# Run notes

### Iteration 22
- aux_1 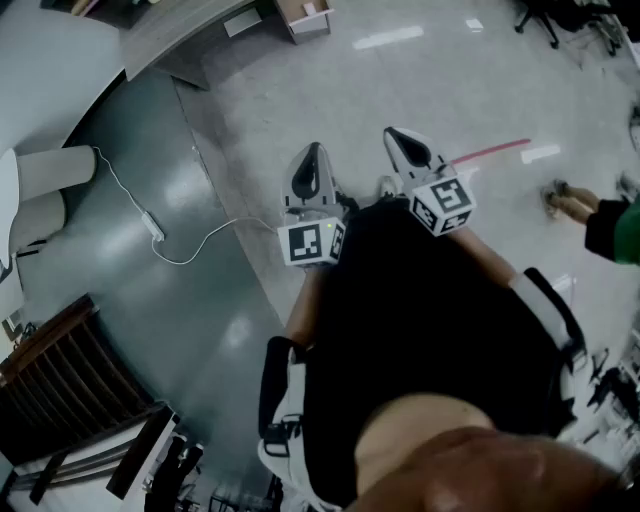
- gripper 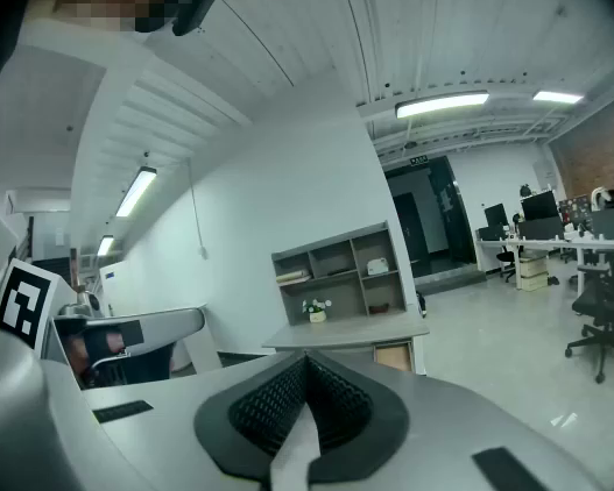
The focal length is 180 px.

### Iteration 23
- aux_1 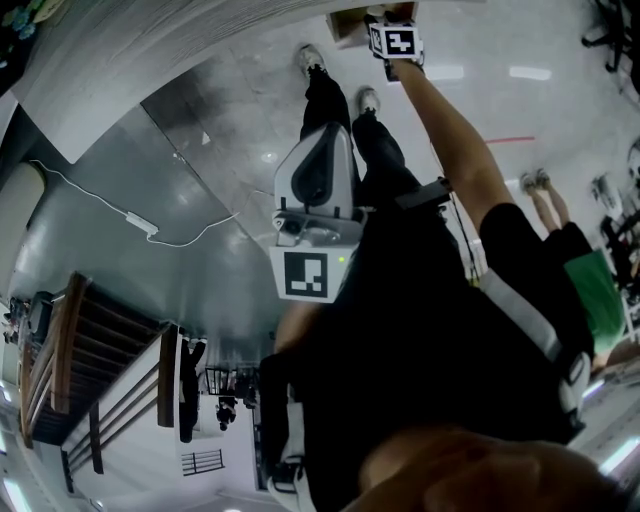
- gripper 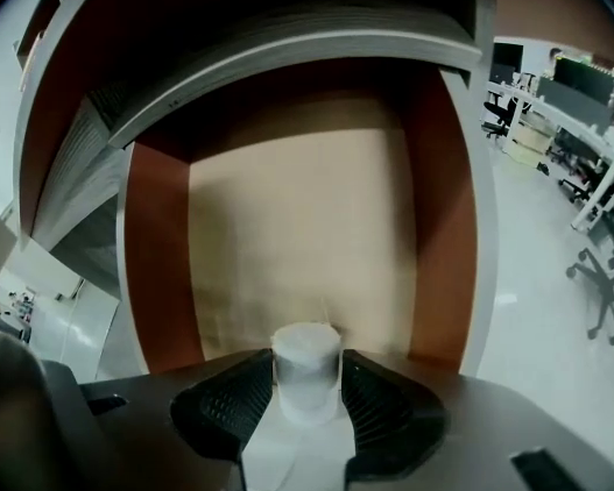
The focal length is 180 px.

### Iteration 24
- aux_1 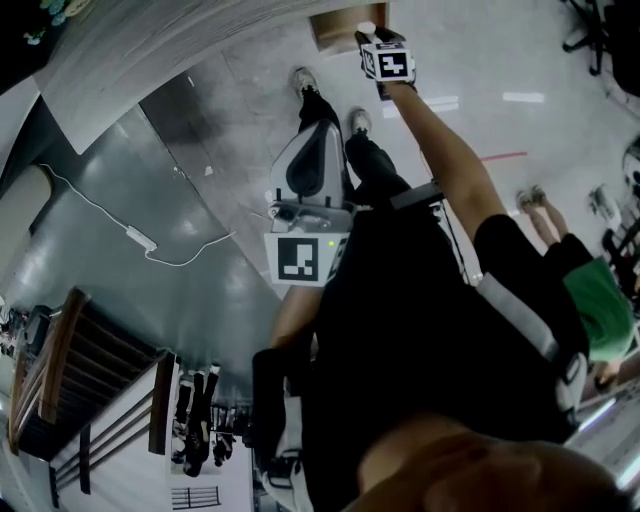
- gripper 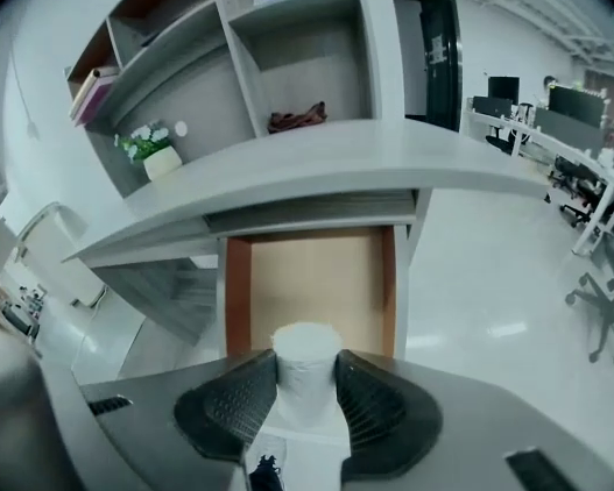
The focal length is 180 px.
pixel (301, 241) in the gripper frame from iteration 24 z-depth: 9 inches
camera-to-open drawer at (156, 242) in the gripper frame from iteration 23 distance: 4 inches
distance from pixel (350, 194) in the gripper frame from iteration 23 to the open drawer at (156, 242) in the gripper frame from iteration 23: 5 inches
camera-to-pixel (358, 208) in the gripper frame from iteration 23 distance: 4 inches
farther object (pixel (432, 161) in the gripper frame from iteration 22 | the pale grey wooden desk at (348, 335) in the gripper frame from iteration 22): pixel (432, 161) in the gripper frame from iteration 22
